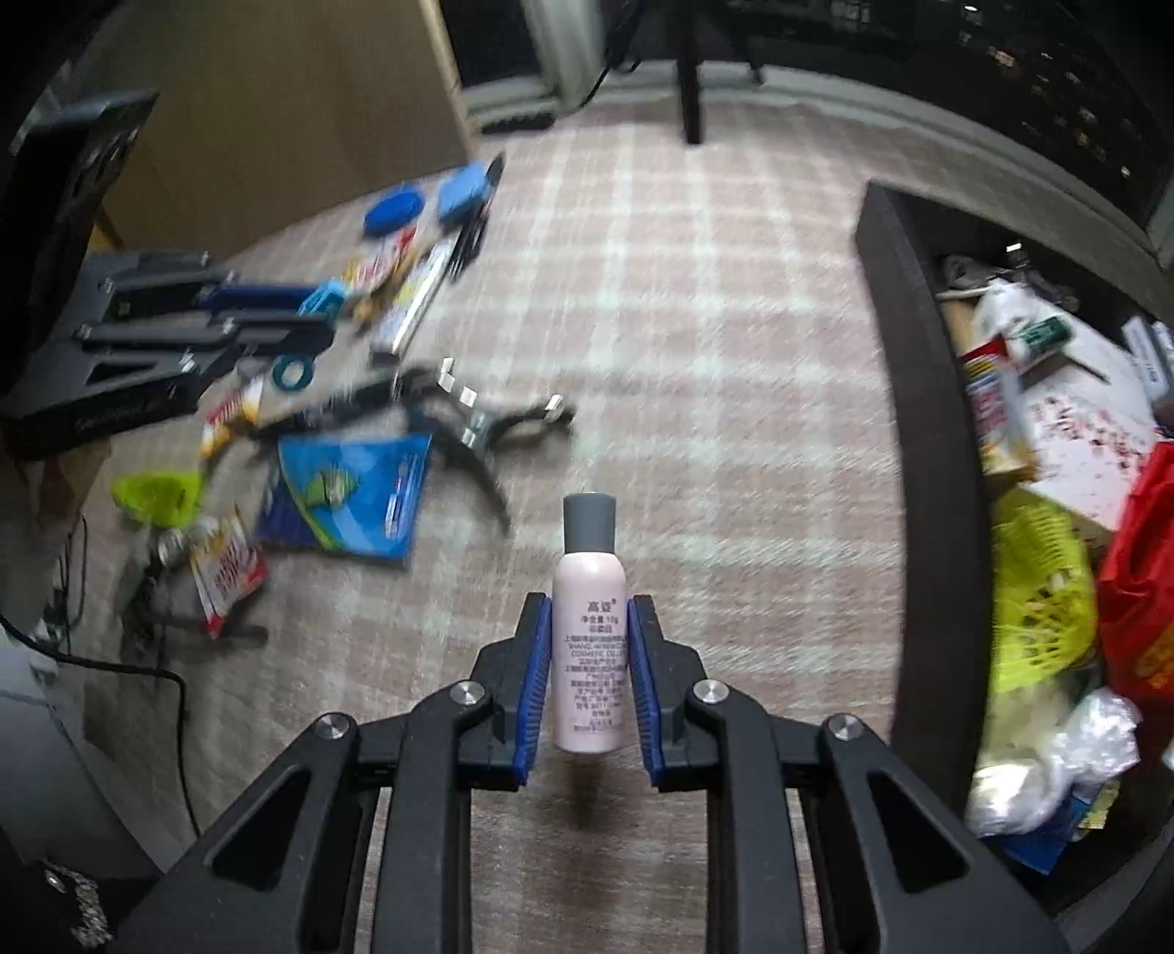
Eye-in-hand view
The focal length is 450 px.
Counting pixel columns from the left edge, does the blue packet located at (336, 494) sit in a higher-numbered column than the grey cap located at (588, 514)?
No
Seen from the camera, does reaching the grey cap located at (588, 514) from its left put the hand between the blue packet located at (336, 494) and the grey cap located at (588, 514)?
Yes
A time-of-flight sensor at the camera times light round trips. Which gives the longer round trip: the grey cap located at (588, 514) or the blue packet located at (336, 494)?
The blue packet
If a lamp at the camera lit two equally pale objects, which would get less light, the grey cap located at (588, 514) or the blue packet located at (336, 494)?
The blue packet
